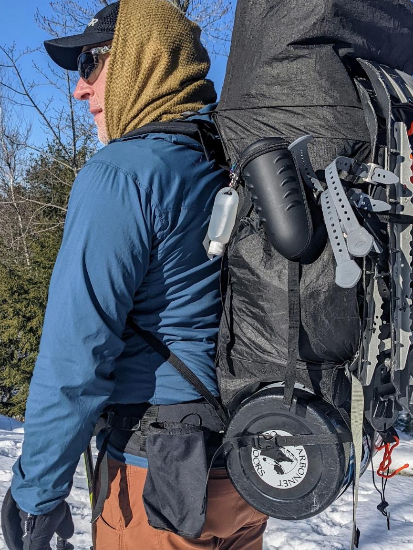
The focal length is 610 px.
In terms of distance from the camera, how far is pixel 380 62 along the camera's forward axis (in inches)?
65.3

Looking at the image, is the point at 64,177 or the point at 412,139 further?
the point at 64,177

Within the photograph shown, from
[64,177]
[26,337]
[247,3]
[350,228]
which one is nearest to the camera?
[350,228]

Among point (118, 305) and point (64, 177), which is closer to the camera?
point (118, 305)

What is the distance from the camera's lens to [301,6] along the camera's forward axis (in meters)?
1.52

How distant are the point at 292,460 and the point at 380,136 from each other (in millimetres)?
793

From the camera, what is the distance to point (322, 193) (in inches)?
53.5

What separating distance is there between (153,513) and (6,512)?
433 millimetres

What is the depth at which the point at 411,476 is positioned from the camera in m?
6.48

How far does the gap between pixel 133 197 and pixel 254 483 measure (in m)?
0.73

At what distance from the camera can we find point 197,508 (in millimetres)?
1404

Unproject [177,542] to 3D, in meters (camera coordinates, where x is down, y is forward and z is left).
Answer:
(0.65, 1.46, 0.07)

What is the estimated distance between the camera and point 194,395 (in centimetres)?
154

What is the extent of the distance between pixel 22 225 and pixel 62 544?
564 inches

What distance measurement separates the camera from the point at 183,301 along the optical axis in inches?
60.5

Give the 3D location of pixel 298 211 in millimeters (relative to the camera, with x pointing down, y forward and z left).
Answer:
(-135, 1330, -200)

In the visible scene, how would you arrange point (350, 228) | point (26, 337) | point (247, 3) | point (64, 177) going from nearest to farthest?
point (350, 228), point (247, 3), point (64, 177), point (26, 337)

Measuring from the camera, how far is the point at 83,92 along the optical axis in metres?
1.90

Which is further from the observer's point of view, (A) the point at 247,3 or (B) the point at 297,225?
(A) the point at 247,3

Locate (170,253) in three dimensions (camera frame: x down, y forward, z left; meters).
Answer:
(-0.05, 1.50, 0.08)

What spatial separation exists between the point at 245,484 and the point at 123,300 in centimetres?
53

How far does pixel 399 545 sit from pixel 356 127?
3.04 m

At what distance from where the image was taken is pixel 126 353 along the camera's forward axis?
154cm
